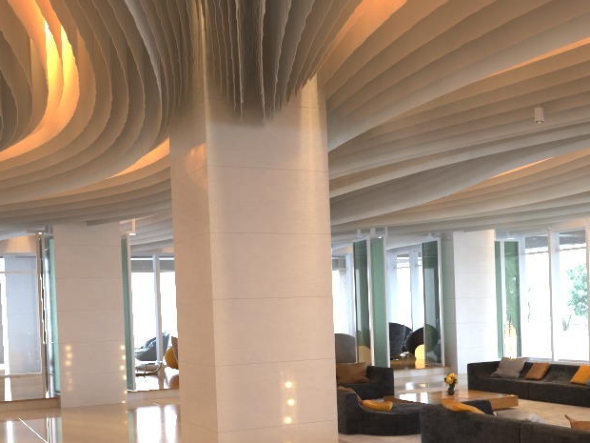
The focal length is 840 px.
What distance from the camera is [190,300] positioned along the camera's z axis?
8.66m

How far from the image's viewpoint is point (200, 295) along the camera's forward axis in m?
8.36

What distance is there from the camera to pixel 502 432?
7997mm

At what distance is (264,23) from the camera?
336 inches

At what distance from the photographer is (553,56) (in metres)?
7.65

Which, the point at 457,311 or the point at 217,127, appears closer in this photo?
the point at 217,127

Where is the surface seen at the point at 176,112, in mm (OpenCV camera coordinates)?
(-1168, -1067, 8868)

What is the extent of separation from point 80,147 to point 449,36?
5.68 meters

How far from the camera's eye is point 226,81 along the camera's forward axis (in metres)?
8.07

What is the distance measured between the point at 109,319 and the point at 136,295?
8043mm

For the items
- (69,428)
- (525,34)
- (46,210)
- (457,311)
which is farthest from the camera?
(457,311)

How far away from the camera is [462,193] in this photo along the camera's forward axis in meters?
16.0

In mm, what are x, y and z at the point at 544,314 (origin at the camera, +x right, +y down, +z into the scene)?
(6455, 2375, 21242)

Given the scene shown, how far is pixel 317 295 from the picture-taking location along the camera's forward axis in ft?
27.7

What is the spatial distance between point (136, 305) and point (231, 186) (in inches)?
691

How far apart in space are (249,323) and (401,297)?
20.4 metres

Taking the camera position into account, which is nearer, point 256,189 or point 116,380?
point 256,189

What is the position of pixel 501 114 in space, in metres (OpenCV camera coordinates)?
(2.12, -1.10, 8.69)

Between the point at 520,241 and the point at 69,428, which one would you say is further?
the point at 520,241

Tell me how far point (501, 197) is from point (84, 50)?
27.7 feet

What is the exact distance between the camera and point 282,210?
8396mm

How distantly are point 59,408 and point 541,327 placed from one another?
11.9 metres

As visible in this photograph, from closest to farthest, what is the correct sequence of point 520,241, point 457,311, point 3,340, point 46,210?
point 46,210, point 457,311, point 520,241, point 3,340
